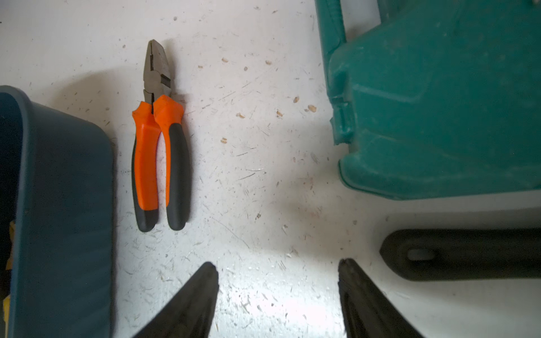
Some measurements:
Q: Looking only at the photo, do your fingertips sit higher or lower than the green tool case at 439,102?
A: lower
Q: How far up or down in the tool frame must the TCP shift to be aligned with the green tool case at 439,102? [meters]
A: up 0.075
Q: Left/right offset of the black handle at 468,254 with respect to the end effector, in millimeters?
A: right 100
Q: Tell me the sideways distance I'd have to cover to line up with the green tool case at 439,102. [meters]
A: right 0.063
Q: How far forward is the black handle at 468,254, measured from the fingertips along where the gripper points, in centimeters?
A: 1.1
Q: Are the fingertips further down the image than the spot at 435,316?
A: no
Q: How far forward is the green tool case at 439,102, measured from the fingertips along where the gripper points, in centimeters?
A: 2.0
